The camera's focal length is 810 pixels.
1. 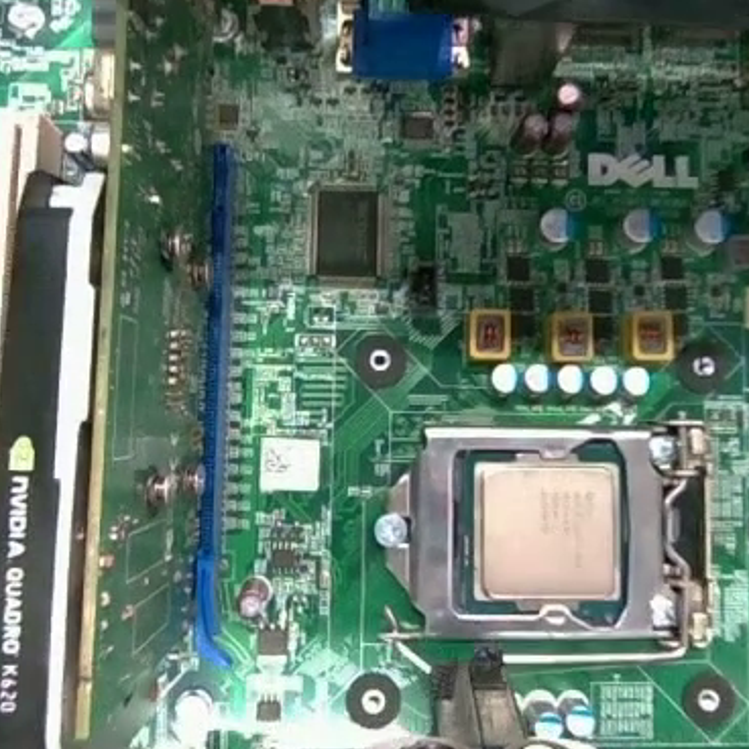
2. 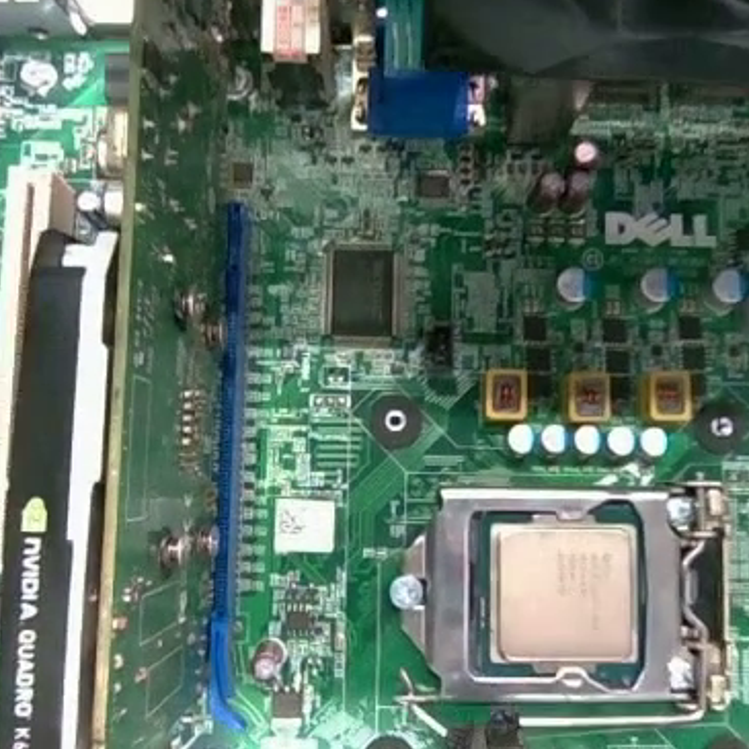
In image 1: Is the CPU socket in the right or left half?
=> right
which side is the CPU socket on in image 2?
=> right
